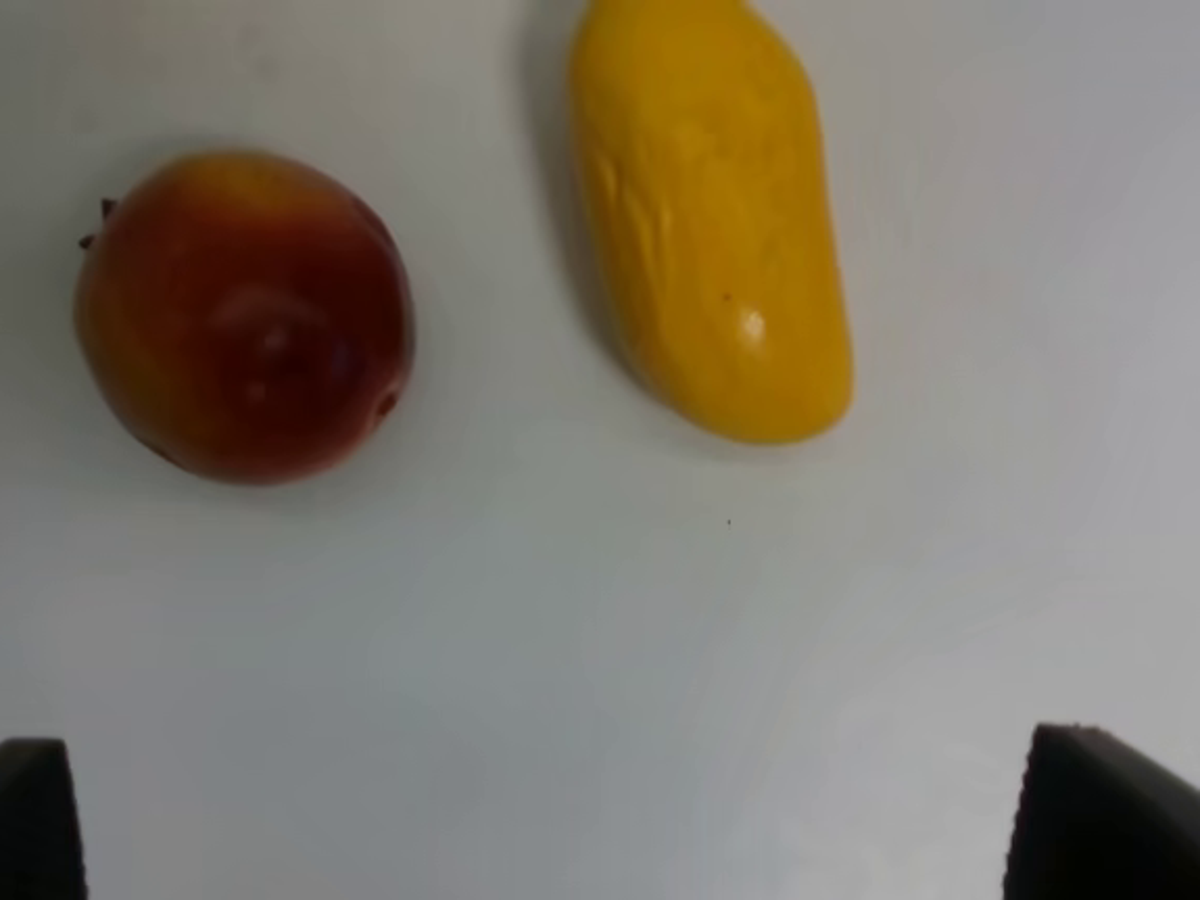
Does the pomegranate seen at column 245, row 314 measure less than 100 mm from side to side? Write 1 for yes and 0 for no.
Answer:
1
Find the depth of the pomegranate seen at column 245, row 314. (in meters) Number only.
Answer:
0.278
